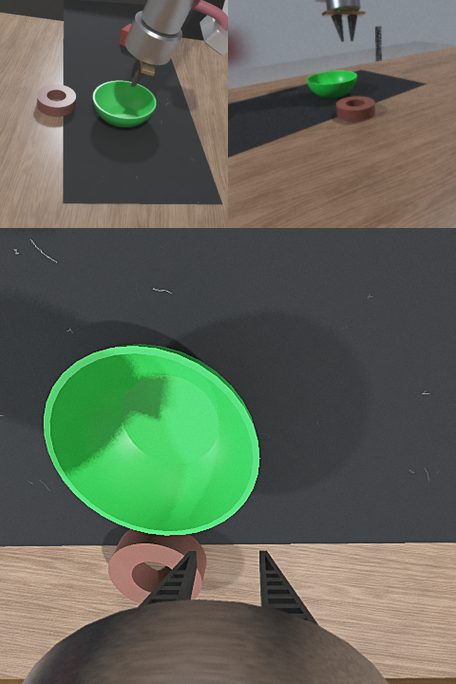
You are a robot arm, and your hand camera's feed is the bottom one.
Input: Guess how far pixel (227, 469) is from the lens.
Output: approximately 20.7 centimeters
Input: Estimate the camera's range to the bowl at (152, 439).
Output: approximately 21.7 centimeters
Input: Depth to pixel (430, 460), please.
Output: approximately 20.6 centimeters
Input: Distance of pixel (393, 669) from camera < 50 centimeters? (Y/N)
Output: Y
